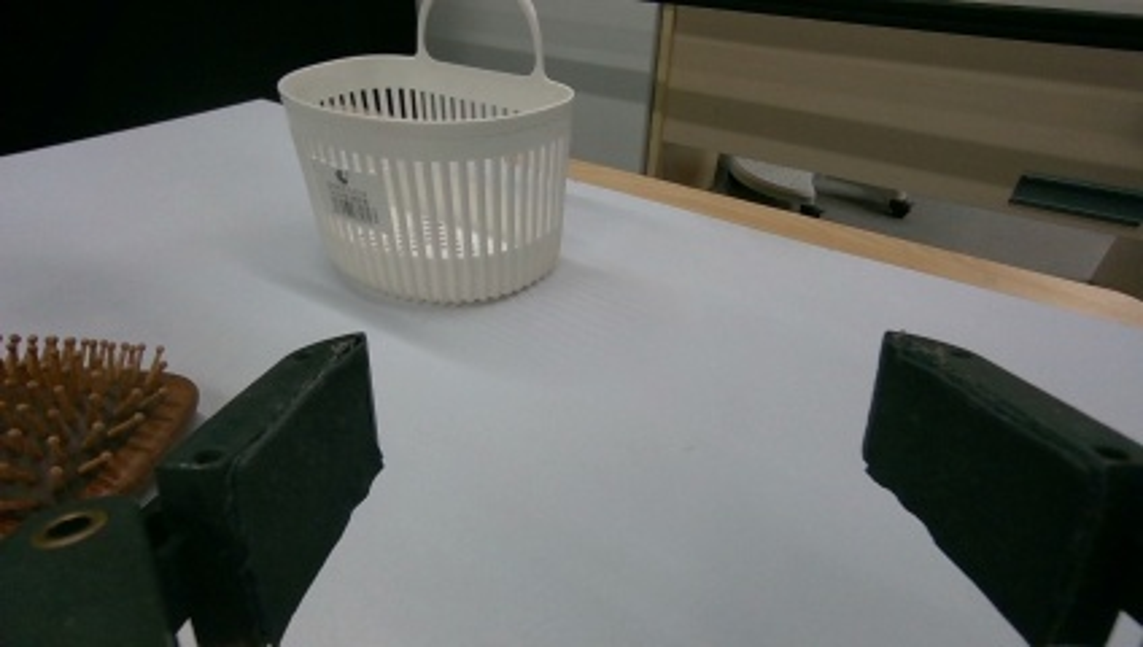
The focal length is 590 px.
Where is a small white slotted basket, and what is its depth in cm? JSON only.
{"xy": [435, 138], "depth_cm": 25.8}
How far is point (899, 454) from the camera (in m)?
0.091
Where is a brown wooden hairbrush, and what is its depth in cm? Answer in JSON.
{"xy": [98, 411], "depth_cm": 21.2}
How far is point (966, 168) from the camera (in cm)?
122.4
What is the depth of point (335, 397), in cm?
8.2
